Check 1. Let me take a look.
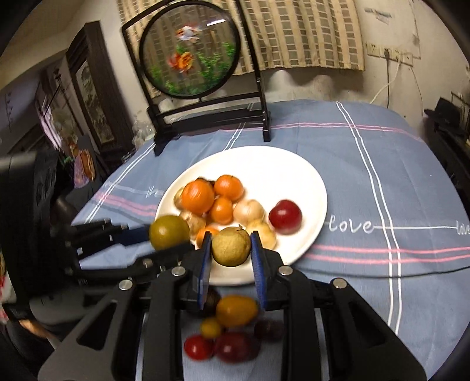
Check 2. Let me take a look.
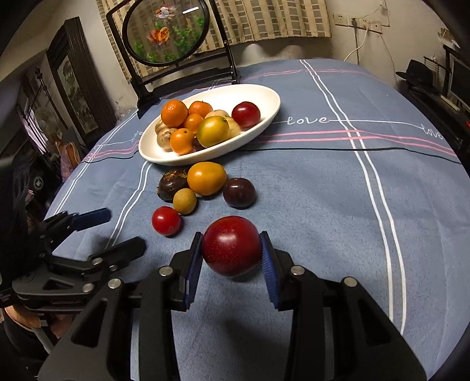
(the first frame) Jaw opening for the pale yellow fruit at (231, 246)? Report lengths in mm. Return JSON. {"estimate_mm": 23}
